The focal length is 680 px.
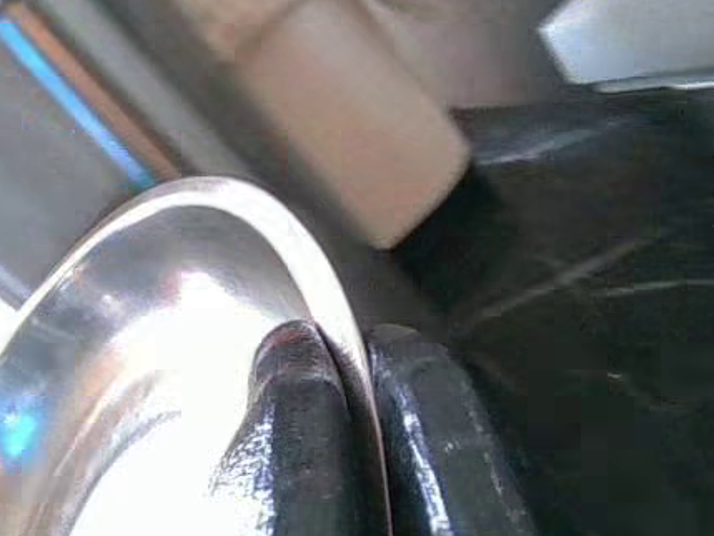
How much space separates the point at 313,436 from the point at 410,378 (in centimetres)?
1.5

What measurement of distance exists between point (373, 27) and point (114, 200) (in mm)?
228

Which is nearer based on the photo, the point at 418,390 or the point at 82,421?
the point at 418,390

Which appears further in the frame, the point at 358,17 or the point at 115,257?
the point at 358,17

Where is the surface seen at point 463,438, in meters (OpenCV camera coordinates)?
(0.011, 0.017, 0.067)

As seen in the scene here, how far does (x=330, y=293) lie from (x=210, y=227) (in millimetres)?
61

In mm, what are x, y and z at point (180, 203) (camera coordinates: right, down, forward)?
(-42, -15, 156)

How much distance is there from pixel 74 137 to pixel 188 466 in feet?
0.371

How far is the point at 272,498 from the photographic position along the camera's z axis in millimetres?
60

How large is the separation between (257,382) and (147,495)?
0.106 metres

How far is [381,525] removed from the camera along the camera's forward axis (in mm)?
67

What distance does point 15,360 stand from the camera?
191 millimetres

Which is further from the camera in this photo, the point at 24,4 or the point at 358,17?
the point at 358,17

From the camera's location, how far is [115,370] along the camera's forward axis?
191 millimetres

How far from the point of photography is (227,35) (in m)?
0.346

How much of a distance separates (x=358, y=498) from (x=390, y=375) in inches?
0.68

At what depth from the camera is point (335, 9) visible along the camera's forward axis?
372mm

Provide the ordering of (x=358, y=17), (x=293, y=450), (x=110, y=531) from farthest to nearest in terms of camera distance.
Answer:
(x=358, y=17) → (x=110, y=531) → (x=293, y=450)

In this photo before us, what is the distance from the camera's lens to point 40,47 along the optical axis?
0.200m

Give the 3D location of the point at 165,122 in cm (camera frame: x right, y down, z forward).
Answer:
(-6.4, -4.8, 21.9)

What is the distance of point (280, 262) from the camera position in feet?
0.418

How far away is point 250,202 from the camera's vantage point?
0.132 m

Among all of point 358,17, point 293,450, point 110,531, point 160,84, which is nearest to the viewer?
point 293,450
